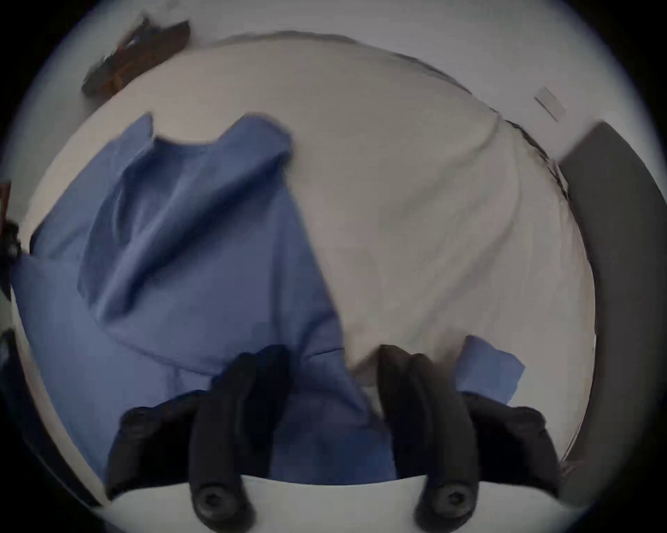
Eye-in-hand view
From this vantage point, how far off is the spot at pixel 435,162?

6.8 inches

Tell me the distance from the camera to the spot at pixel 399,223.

5.3 inches

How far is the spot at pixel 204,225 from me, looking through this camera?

4.6 inches

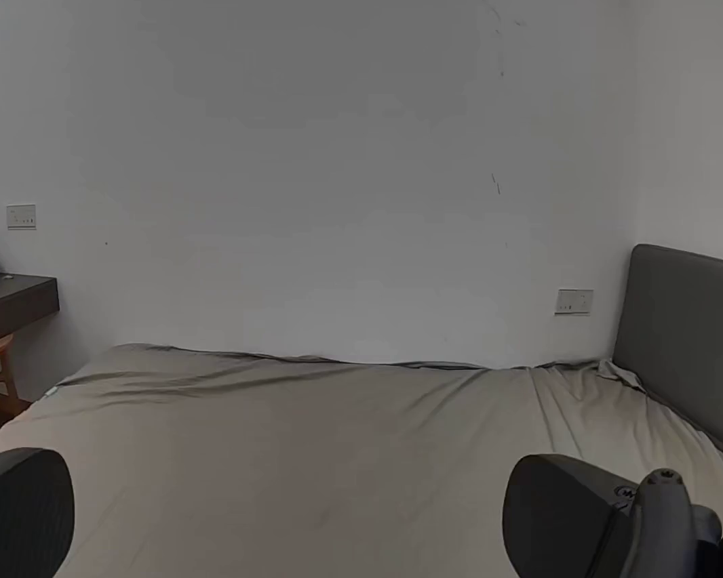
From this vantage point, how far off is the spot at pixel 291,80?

43.4 inches

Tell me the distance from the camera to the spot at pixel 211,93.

42.7 inches

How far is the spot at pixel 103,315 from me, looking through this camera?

48.4 inches

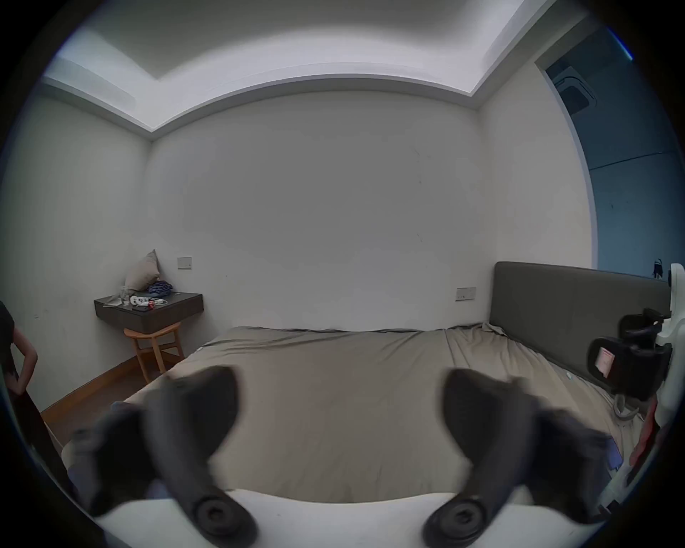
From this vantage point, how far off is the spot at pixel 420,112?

46.2 inches

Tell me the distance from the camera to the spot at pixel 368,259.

51.5 inches

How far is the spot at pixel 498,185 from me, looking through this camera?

46.0 inches

